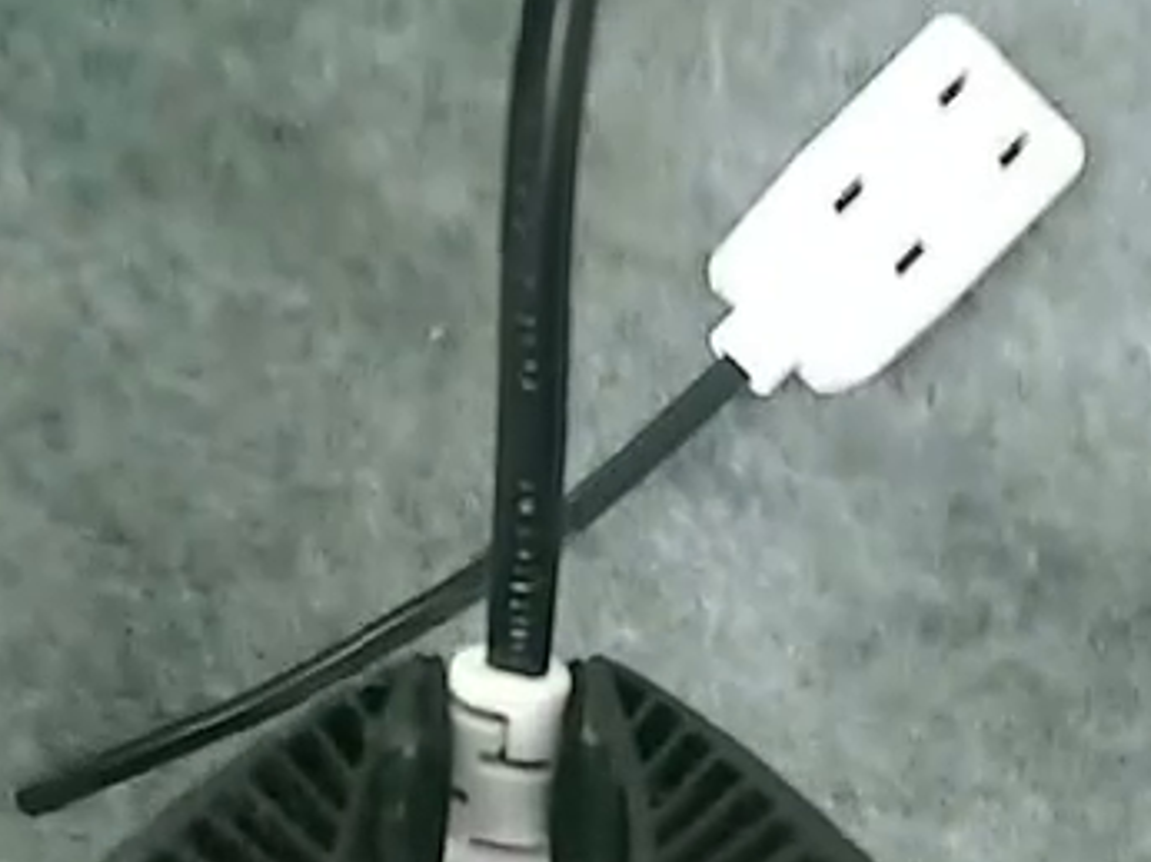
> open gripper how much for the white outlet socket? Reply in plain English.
3.2 cm
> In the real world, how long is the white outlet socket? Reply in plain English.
Around 5.9 cm long.
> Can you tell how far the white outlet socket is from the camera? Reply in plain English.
The camera is 22.6 cm from the white outlet socket.
